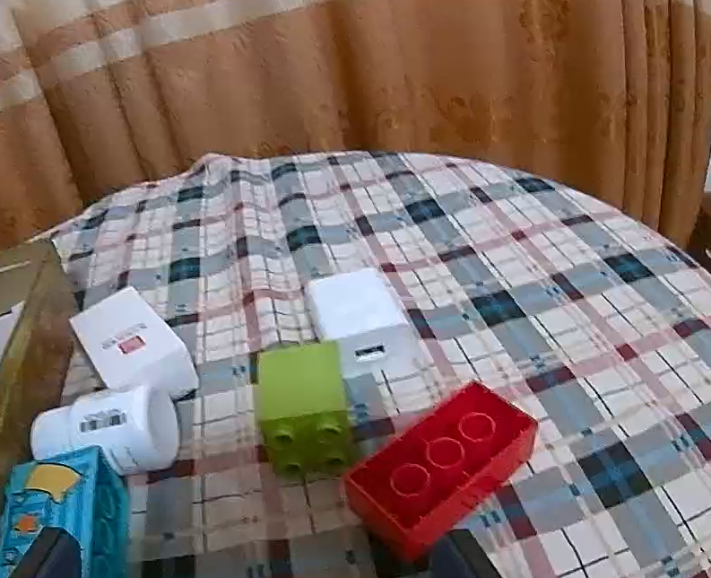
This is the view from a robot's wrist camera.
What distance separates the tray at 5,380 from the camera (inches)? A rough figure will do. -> 8 in
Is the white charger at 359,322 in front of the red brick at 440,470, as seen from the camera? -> No
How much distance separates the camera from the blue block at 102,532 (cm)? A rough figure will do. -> 16 cm
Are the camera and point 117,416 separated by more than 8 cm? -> Yes
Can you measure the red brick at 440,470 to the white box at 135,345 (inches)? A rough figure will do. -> 6 in
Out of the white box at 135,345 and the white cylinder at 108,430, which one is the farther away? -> The white box
